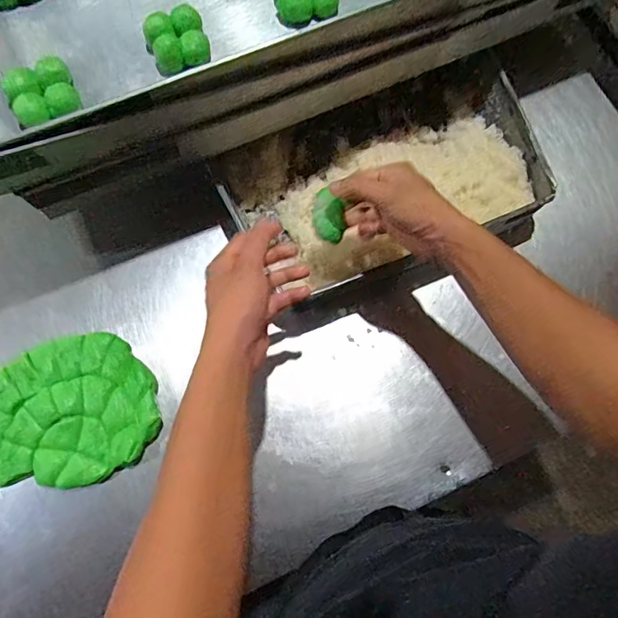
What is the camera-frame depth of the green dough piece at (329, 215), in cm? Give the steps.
Opposite edges: (328, 187), (329, 243)
True size across the line of sight: about 5.8 cm
Size in pixels = sqrt((329 - 328)^2 + (243 - 187)^2) = 56 px
Focal length: about 450 px
Distance = focal length * true size / size in pixels = 450 * 5.8 / 56 = 46.6 cm
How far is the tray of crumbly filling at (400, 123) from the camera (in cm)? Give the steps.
Opposite edges: (235, 226), (524, 112)
True size across the line of sight: about 39.1 cm
Size in pixels = sqrt((524 - 235)^2 + (226 - 112)^2) = 311 px
Distance = focal length * true size / size in pixels = 450 * 39.1 / 311 = 56.6 cm
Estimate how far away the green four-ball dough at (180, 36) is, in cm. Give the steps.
Opposite edges: (156, 11), (178, 73)
True size across the line of sight: about 7.1 cm
Size in pixels = sqrt((178 - 156)^2 + (73 - 11)^2) = 66 px
Distance = focal length * true size / size in pixels = 450 * 7.1 / 66 = 48.4 cm
